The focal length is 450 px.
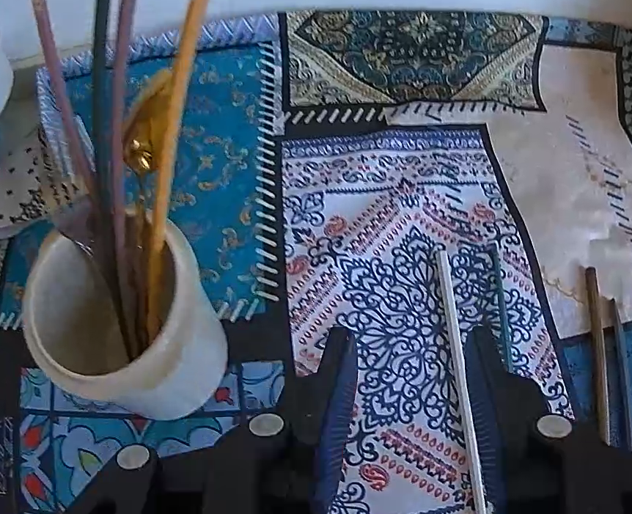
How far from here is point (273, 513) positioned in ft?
0.232

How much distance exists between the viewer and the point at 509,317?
0.897 feet

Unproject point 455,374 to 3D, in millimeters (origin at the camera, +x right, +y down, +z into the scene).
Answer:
(82, 72, 258)

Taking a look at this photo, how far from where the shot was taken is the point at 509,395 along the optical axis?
87 mm

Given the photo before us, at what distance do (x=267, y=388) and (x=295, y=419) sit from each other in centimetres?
18.0

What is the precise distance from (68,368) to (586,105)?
47.6 cm

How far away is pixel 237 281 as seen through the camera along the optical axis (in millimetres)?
293

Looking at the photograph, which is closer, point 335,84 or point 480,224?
point 480,224

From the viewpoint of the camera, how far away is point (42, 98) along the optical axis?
322mm

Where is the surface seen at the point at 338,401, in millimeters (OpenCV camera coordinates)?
(4, 32, 96)

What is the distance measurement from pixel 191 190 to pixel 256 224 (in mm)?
61

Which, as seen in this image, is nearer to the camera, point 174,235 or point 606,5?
point 174,235

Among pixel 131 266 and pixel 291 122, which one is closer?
pixel 131 266

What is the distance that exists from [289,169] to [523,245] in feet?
0.594

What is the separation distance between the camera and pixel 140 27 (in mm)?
352

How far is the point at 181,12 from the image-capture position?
1.129 feet

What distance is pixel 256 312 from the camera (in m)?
0.282

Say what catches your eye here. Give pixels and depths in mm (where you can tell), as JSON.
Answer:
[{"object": "white chopstick", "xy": [465, 416]}, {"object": "white cup", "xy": [121, 335], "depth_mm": 242}]
